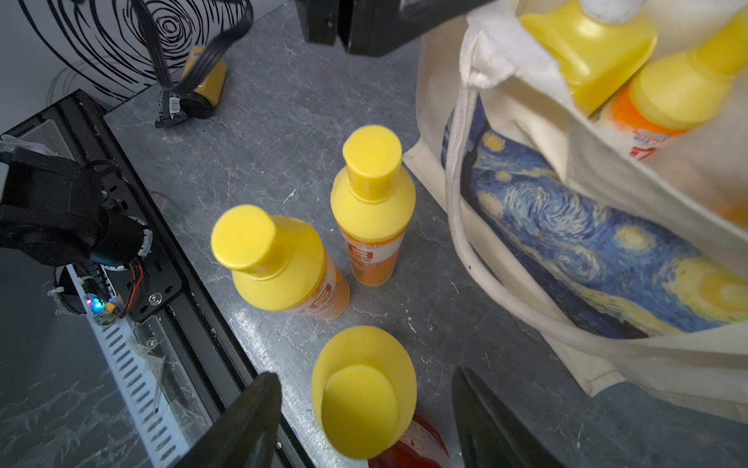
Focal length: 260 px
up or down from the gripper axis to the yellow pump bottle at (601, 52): up
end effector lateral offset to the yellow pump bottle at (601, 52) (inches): 5.9 right
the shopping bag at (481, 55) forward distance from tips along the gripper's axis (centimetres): 8.7
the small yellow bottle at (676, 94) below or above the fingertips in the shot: above
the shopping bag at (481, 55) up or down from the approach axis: up
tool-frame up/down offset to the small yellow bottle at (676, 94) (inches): 3.4 up
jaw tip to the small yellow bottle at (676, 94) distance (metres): 0.257
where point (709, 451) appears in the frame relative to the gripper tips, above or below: below
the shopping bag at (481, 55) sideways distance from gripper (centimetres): 5.5 right
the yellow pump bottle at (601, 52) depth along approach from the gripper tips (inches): 5.4
